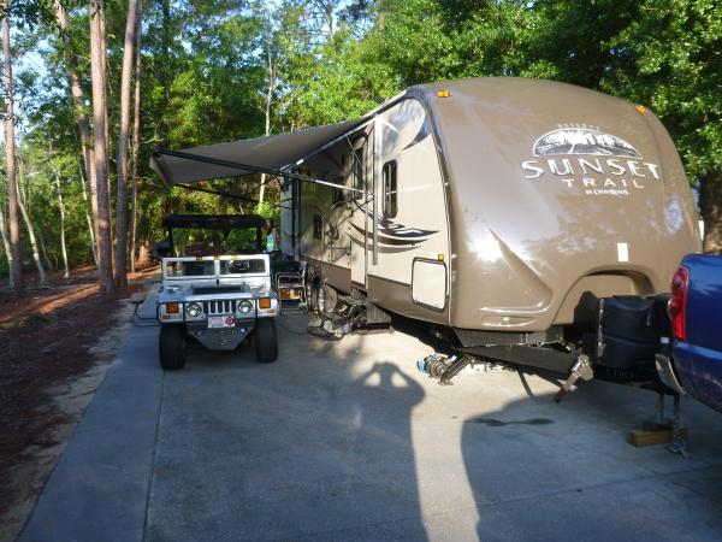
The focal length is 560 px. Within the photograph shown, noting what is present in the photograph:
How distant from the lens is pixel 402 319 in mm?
9141

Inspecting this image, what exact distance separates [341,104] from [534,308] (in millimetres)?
14101

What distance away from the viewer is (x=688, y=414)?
5098 mm

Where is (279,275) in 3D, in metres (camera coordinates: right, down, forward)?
(-1.56, 0.08, 10.73)

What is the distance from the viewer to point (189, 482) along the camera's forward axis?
13.0ft

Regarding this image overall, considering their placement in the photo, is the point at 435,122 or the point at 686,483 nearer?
the point at 686,483

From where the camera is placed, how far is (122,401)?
5.67 meters

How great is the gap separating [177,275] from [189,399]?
264 centimetres

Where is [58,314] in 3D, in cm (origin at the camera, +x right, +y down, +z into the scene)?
(-624, 91, 1152)

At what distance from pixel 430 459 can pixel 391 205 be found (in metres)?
3.20

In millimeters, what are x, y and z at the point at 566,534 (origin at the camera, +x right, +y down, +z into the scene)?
(1184, 1517, 3221)

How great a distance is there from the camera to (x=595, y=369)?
185 inches

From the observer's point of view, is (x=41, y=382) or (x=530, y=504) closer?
(x=530, y=504)

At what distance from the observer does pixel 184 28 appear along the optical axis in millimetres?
24359

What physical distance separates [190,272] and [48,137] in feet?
79.1

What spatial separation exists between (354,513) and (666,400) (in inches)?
146

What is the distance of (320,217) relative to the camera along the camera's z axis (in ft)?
33.7

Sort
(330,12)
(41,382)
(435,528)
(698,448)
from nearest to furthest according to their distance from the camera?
1. (435,528)
2. (698,448)
3. (41,382)
4. (330,12)

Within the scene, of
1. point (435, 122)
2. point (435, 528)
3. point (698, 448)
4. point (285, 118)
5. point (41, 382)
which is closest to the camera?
point (435, 528)

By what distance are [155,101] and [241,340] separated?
714 inches

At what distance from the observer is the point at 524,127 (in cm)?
524

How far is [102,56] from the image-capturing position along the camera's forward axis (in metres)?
13.7

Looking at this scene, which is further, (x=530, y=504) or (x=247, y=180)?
(x=247, y=180)
